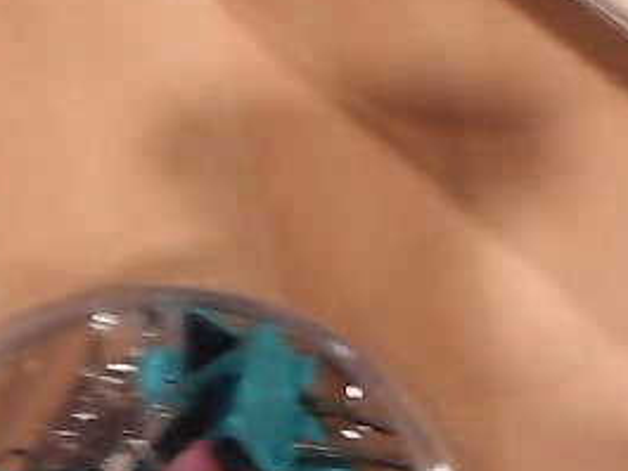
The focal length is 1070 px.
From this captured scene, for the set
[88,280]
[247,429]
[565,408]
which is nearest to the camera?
[247,429]

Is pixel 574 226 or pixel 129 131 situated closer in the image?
pixel 574 226

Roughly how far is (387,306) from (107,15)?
10.0cm

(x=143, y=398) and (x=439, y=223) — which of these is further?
(x=439, y=223)

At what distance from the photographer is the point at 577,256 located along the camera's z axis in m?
0.22

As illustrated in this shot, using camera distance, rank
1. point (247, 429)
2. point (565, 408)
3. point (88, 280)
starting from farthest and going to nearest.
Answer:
point (88, 280), point (565, 408), point (247, 429)

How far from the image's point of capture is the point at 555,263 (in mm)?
221

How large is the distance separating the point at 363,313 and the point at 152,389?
0.05 m

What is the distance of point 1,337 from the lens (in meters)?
0.24

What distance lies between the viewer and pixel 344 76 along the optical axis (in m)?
0.24

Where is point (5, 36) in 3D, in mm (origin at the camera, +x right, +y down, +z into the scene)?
(-75, -49, 266)

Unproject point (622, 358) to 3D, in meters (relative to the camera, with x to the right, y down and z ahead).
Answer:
(0.061, 0.024, 0.213)

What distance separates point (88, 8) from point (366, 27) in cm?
7.0

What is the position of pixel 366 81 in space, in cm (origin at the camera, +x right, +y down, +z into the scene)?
(1.2, -3.5, 24.0)

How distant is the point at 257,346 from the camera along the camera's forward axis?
19.3cm

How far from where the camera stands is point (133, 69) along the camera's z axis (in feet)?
0.84

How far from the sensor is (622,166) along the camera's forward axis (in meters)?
0.22

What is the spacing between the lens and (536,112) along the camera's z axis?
9.01 inches

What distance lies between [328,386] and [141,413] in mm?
36

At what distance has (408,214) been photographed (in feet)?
0.76

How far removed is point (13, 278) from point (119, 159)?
3.6 centimetres

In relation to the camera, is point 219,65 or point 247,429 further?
point 219,65
